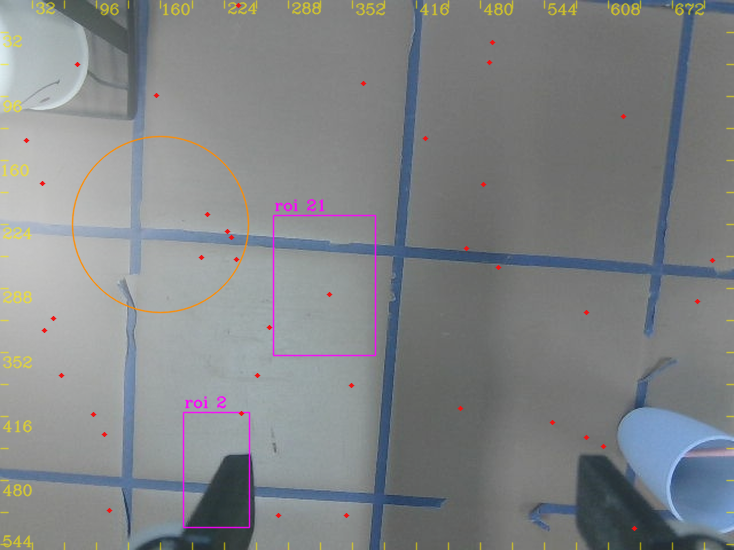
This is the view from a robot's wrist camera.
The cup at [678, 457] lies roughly 34.1 cm from the fingertips.
